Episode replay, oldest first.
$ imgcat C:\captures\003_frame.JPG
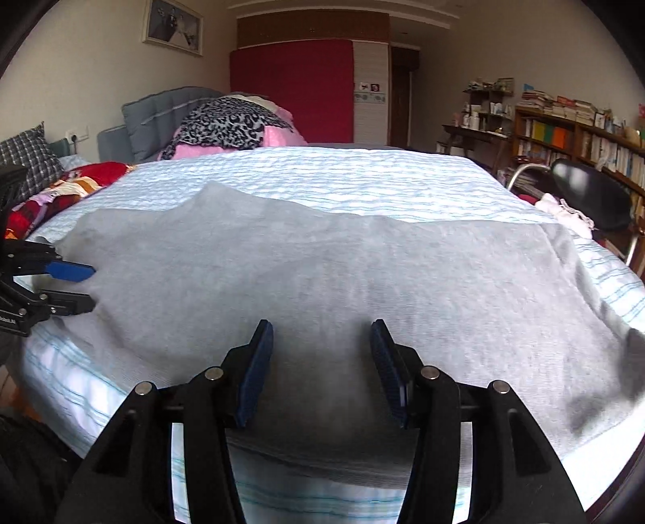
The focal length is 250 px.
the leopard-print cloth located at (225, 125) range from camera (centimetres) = 98.9
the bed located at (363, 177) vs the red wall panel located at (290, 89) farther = red wall panel
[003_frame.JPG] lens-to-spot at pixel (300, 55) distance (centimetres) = 255.0
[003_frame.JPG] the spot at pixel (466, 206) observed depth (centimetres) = 35.2
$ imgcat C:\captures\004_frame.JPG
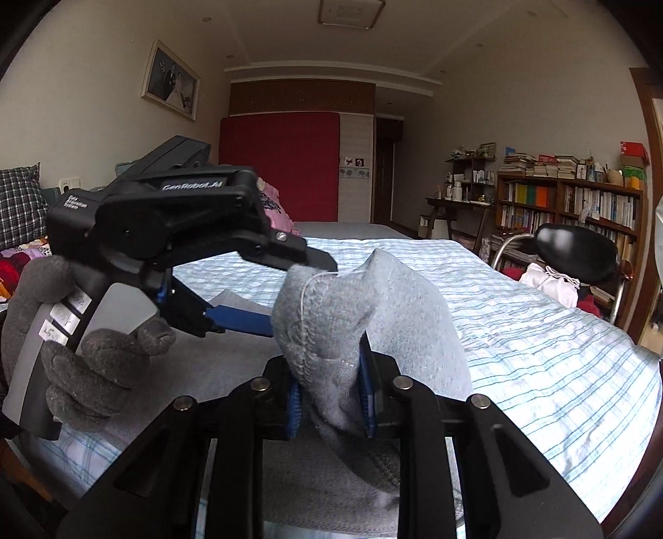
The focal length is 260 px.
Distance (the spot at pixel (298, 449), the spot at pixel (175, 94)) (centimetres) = 278.4
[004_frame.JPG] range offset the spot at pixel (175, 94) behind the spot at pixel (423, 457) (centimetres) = 163.1
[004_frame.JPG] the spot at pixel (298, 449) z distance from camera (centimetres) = 13.9
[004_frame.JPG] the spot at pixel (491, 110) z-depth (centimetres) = 212.6
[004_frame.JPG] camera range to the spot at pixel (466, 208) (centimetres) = 251.6
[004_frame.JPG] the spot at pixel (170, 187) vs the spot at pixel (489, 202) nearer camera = spot at pixel (170, 187)
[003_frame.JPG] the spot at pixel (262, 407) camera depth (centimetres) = 9.1
